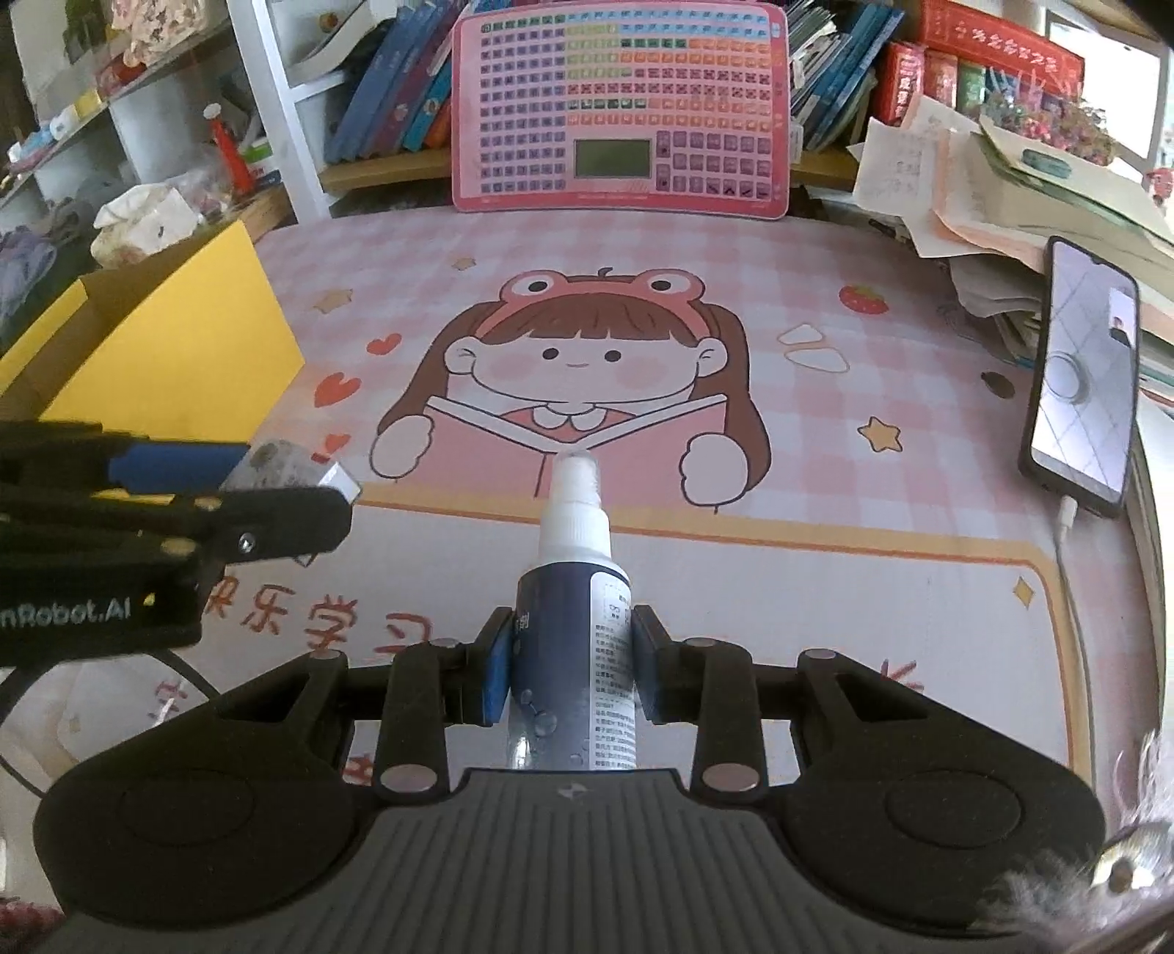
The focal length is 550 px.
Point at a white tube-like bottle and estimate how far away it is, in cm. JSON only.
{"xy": [572, 704], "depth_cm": 11.2}
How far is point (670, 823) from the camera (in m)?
0.049
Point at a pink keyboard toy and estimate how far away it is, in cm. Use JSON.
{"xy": [621, 104], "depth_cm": 39.8}
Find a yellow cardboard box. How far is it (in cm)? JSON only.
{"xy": [177, 346], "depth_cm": 23.3}
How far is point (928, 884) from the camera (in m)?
0.033
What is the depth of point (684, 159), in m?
0.410
